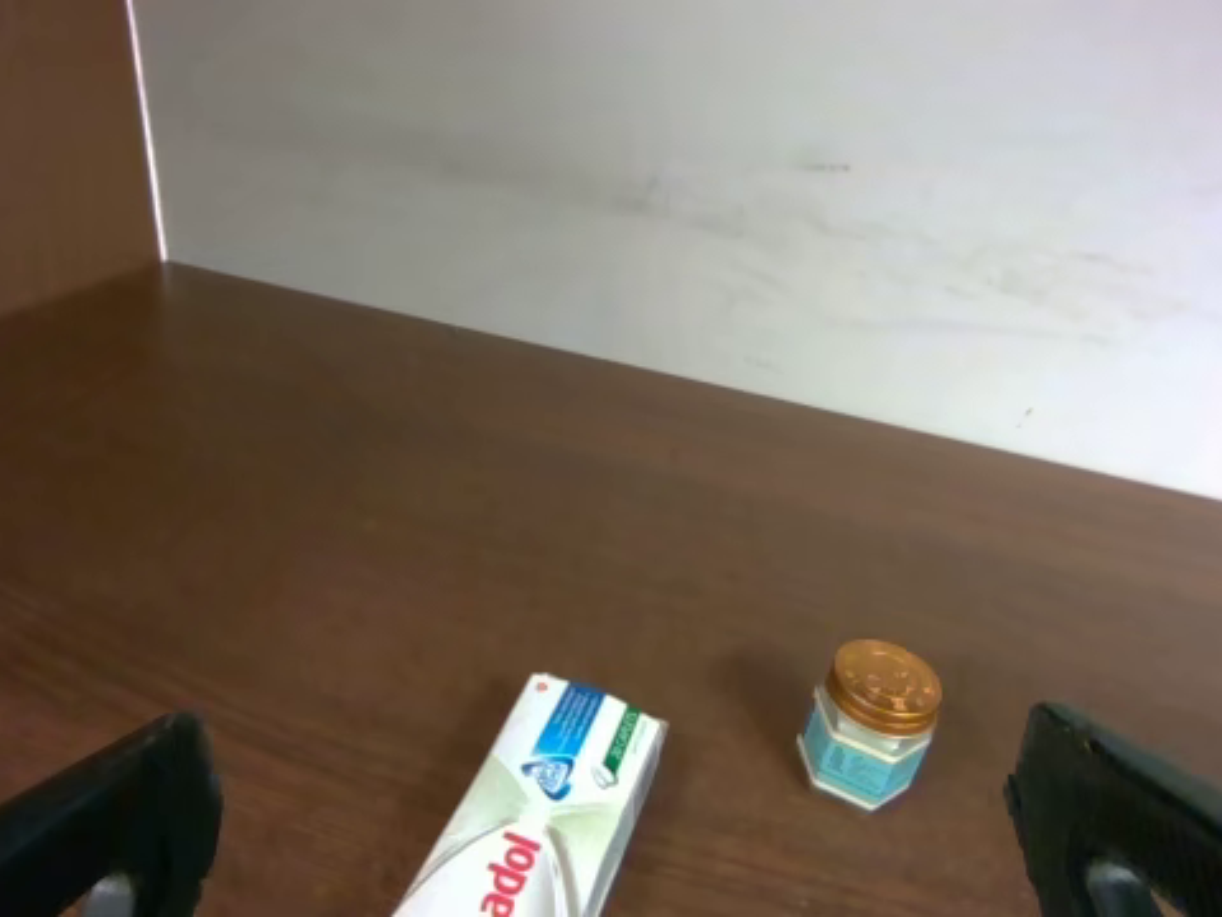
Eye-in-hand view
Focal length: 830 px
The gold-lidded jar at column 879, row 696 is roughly 39 mm across.
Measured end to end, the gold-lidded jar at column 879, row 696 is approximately 59 mm.
